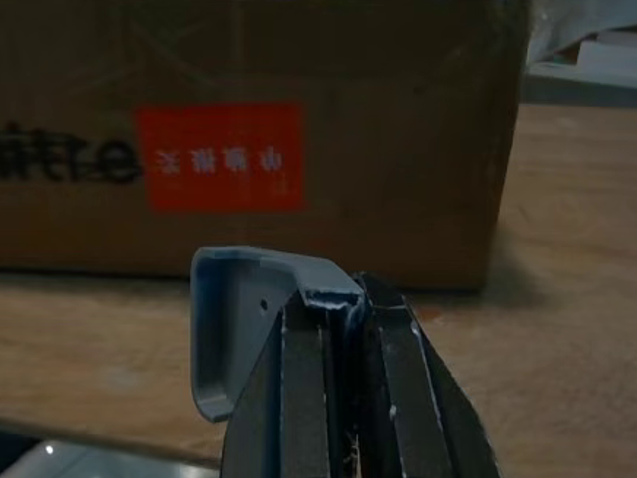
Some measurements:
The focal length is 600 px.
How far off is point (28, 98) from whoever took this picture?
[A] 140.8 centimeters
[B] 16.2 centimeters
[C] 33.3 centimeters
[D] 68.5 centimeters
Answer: C
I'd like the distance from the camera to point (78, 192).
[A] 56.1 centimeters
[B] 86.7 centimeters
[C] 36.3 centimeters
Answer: C
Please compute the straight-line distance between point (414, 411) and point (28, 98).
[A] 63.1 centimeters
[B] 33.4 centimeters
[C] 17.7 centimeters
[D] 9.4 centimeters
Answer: B
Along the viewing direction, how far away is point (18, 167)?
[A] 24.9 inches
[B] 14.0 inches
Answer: B
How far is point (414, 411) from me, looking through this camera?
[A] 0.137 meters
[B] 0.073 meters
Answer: B
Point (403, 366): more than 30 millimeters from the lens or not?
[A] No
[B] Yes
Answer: B
